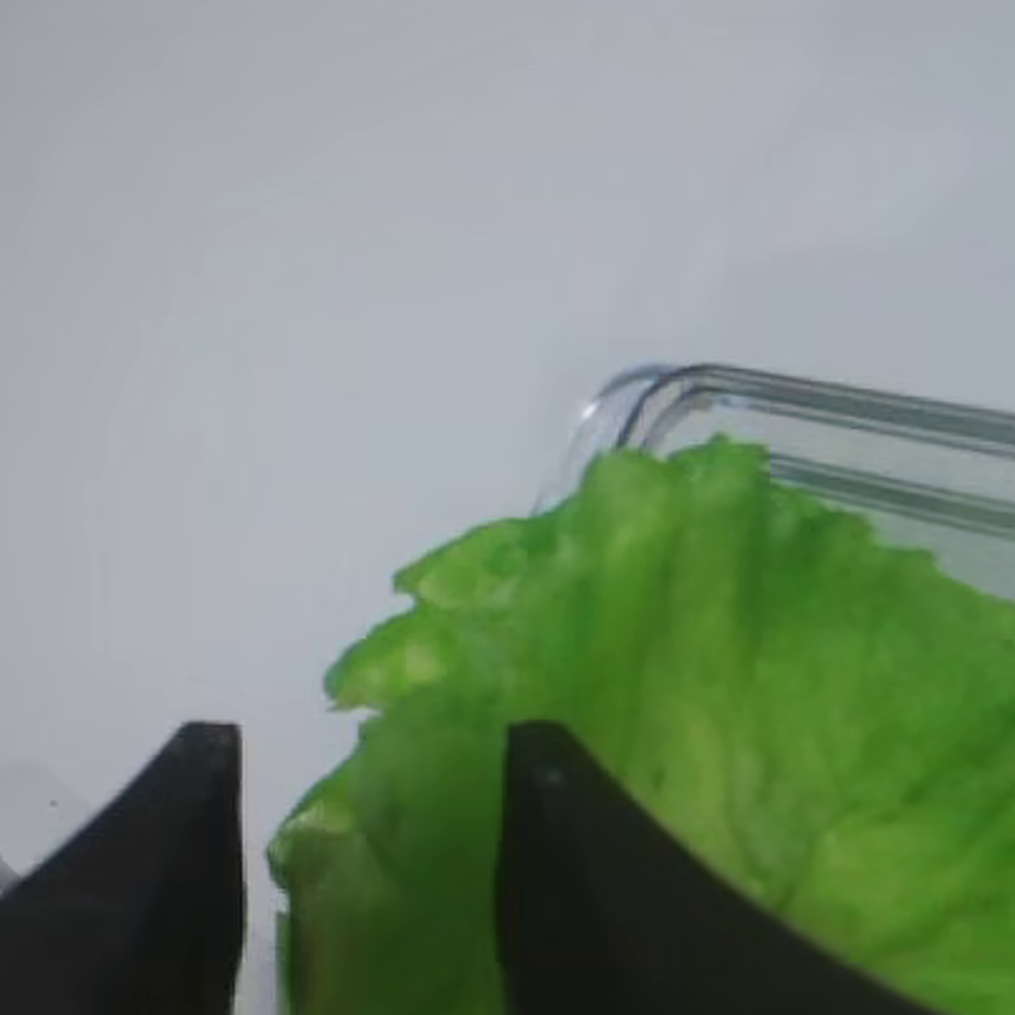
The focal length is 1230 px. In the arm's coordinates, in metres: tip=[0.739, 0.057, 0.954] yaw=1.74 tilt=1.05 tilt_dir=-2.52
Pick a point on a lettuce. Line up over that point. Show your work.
Lettuce: pixel (773, 824)
Spot straight below the gripper: (422, 835)
Offset right in the picture ≈ 0.021 m
Offset up in the picture ≈ 0.010 m
Picture right, in the arm's axes = (cos(yaw), sin(yaw)) = (cos(1.74), sin(1.74)) = (-0.168, 0.986)
Picture up, in the arm's axes = (-sin(yaw), cos(yaw)) = (-0.986, -0.168)
Move = offset right · picture right + offset up · picture up = 0.021 · (-0.168, 0.986) + 0.010 · (-0.986, -0.168) = (-0.013, 0.019) m
Goal = tip + move = (0.739, 0.057) + (-0.013, 0.019) = (0.726, 0.076) m
Distance to move = √((-0.013)² + 0.019²) = 0.023 m
Lined up before the move (within 0.02 m)? 0.023 ≥ 0.02, so no
